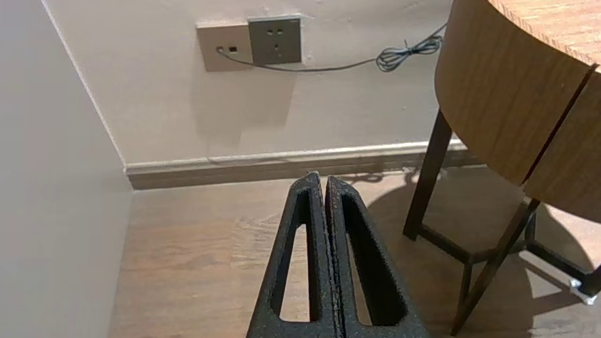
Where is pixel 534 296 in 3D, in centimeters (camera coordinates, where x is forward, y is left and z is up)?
(83.5, -44.6, -24.3)

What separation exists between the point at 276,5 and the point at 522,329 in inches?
27.96

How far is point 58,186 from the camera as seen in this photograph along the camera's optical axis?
2.139 ft

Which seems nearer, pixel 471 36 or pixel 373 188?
pixel 471 36

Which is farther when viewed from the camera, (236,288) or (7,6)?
(236,288)

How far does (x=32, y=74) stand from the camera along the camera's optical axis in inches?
24.16

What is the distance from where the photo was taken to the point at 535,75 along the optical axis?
0.402m

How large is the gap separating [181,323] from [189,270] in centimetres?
11.0

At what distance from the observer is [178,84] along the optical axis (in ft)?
2.662

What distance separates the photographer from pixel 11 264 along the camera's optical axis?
51.9 centimetres

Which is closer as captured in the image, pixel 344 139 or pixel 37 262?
pixel 37 262

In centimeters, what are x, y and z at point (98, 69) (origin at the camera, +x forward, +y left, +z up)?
(77.0, 35.1, 17.1)

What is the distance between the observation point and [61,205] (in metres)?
0.660

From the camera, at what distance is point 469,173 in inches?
41.29

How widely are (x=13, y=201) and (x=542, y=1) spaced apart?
62.9 centimetres

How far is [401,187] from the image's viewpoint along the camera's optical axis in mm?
1008

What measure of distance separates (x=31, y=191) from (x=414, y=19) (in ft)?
2.111

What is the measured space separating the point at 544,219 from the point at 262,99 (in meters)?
0.651

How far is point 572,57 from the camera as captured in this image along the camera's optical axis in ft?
1.213

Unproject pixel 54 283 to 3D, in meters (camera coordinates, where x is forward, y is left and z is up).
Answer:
(0.613, 0.355, -0.164)

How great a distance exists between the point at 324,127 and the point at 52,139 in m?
0.503
